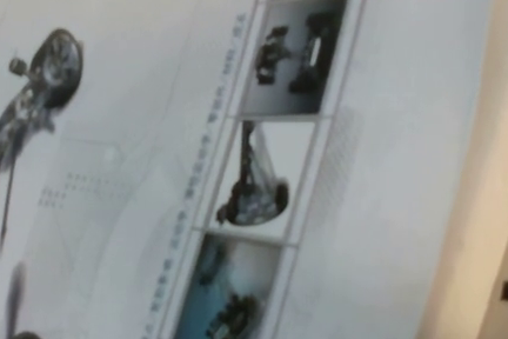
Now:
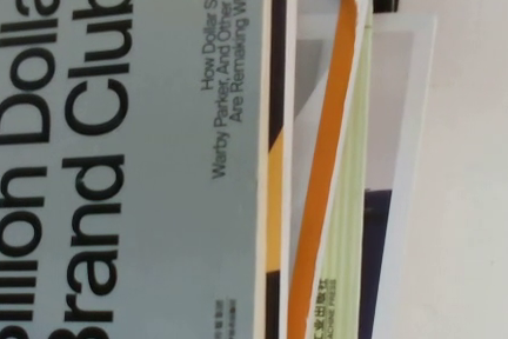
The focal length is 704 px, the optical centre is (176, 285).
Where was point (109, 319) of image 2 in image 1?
out of view
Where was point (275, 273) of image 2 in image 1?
out of view
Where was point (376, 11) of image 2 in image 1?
out of view
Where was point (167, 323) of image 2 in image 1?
out of view
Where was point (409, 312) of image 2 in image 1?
out of view
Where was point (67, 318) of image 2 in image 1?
out of view
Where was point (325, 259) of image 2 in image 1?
out of view
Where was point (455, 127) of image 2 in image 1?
out of view
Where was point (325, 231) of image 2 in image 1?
out of view
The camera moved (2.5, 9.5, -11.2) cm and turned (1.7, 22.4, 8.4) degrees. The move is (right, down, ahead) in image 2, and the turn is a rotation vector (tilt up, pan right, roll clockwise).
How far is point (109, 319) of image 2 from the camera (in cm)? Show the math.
Same point in image 1: out of view, so can't triangulate
Depth ~ 21.7 cm
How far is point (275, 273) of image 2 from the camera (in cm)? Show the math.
Same point in image 1: out of view, so can't triangulate
Depth ~ 22.9 cm
